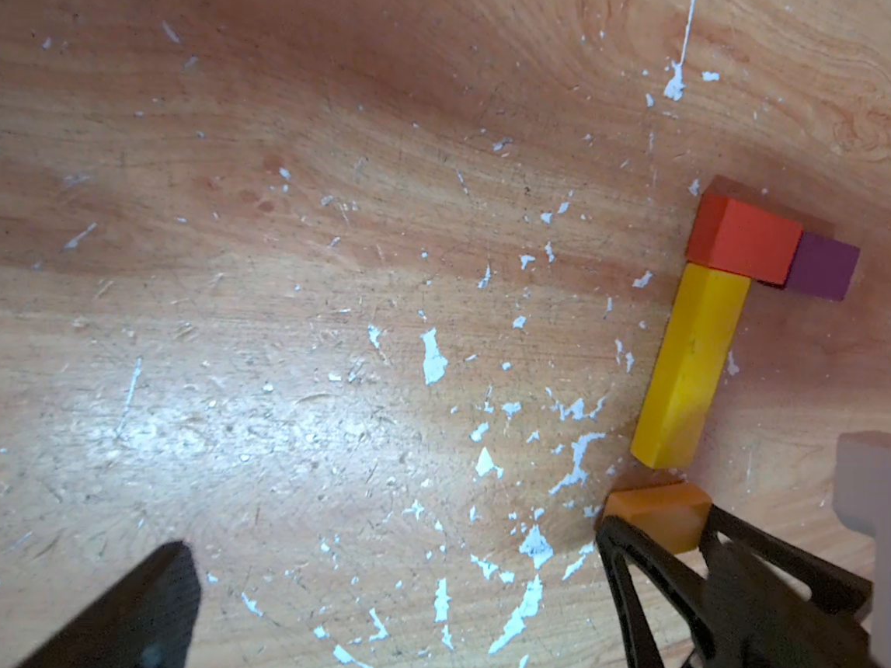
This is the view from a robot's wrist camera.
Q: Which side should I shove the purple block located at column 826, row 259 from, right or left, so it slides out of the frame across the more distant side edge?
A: Right
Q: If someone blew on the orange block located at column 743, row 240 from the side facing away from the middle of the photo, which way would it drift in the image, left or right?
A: Left
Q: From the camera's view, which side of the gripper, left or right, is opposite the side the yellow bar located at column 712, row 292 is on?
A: Left
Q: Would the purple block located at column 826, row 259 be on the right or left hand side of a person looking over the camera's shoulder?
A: Right
